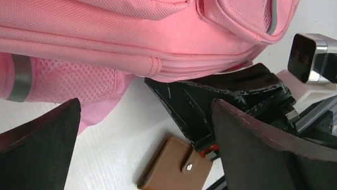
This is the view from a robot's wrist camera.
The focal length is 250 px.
**Question:** How much do the fingers need to go left or right to get in line with the brown snap wallet at (175, 170) (mm)?
**Answer:** 41 mm right

**Question:** How far forward until the jaws are level with the brown snap wallet at (175, 170) (mm)?
**Answer:** ~34 mm

